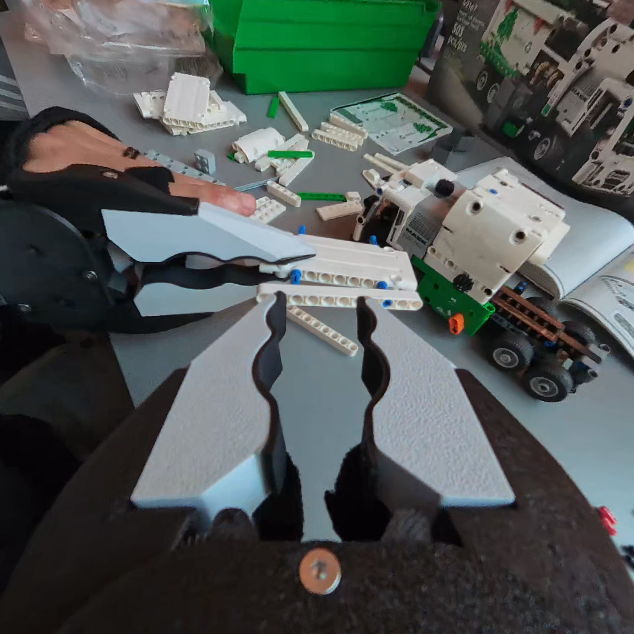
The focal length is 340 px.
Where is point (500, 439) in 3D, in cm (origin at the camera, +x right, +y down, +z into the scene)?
(4.0, 2.7, 7.1)

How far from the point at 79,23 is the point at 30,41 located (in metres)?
0.122

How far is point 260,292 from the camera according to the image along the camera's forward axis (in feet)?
0.596

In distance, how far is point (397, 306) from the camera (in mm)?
184

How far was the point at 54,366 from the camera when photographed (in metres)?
0.335

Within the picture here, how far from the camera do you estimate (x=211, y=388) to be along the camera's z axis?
0.087m

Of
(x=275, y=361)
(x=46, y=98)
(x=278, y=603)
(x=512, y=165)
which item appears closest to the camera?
(x=278, y=603)

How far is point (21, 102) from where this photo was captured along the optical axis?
0.726 metres

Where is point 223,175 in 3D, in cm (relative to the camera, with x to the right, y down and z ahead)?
(-9.2, -13.8, 35.1)

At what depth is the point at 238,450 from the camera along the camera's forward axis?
7.1 centimetres

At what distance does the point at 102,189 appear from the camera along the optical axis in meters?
0.151

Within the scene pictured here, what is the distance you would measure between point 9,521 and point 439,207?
12.53 inches

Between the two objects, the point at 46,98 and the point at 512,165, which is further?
the point at 512,165

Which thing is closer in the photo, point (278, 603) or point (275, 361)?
point (278, 603)

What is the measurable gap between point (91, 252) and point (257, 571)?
0.168 m

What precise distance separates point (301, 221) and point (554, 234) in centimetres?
20.4

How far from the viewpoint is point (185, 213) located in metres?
0.163

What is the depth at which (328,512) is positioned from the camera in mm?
187

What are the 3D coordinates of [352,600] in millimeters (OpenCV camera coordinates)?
(5, 39, 44)

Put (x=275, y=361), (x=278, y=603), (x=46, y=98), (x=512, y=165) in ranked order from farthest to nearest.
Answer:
(x=512, y=165) > (x=46, y=98) > (x=275, y=361) > (x=278, y=603)

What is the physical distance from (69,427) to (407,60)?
0.626m

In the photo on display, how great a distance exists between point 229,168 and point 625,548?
1.423 ft
